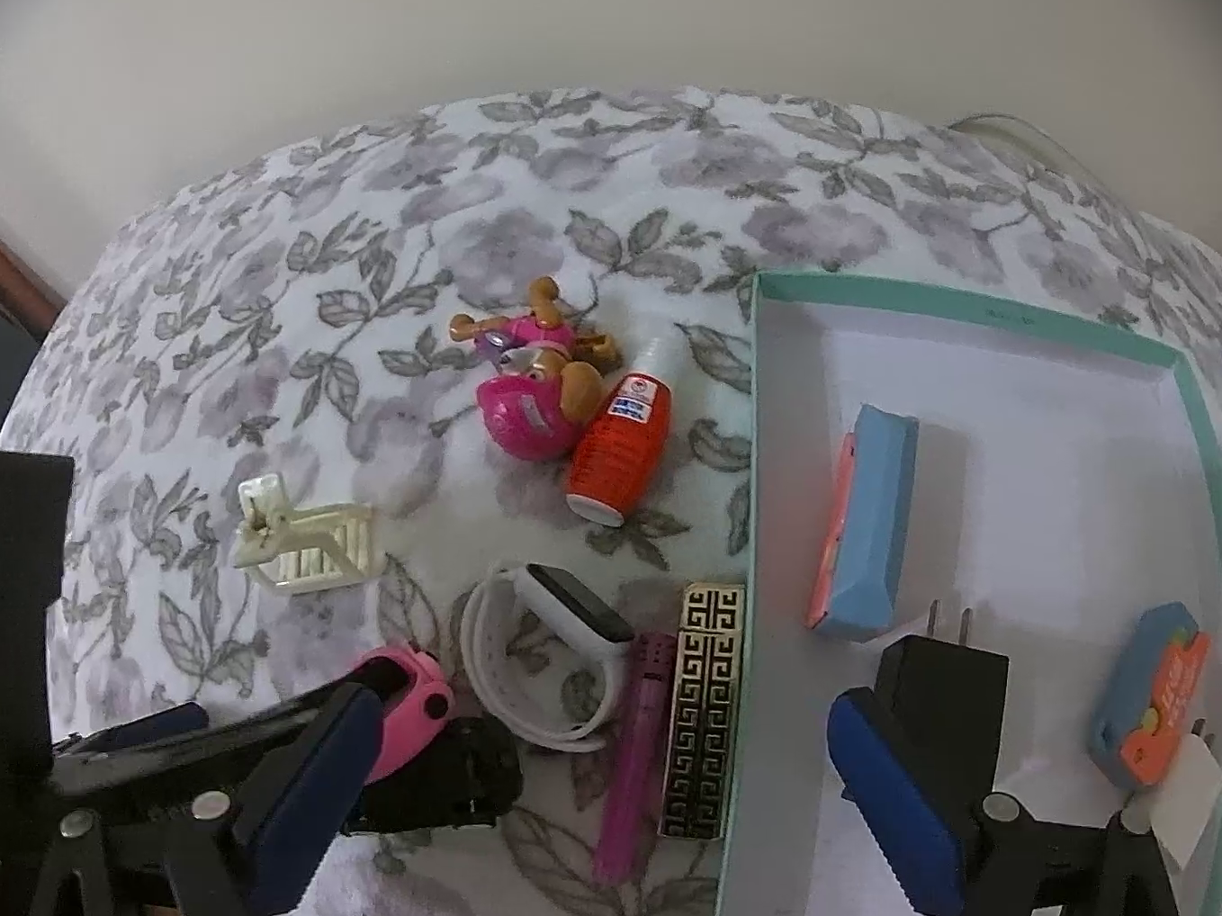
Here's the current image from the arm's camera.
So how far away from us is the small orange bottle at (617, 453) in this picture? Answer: Around 183 mm.
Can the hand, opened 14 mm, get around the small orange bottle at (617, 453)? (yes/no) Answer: no
